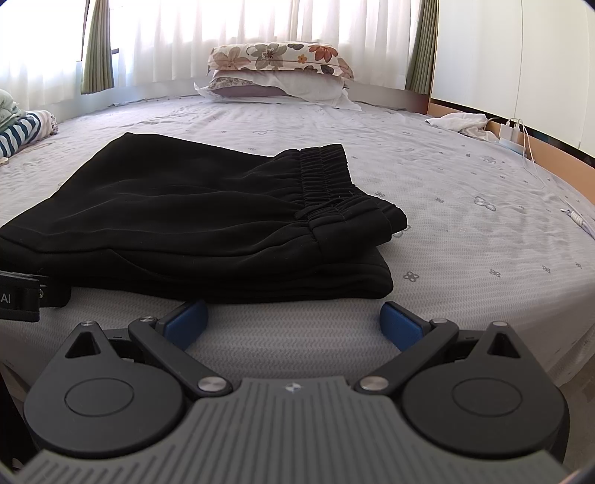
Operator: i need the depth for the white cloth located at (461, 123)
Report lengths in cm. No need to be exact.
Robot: 95 cm
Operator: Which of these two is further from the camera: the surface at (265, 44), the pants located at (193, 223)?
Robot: the surface at (265, 44)
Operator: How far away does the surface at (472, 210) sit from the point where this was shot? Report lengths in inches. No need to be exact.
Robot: 11 in
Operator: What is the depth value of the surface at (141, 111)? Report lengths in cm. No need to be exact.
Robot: 101 cm
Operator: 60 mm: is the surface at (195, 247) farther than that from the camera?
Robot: yep
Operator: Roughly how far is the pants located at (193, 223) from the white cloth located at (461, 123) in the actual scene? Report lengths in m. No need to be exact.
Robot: 1.19 m
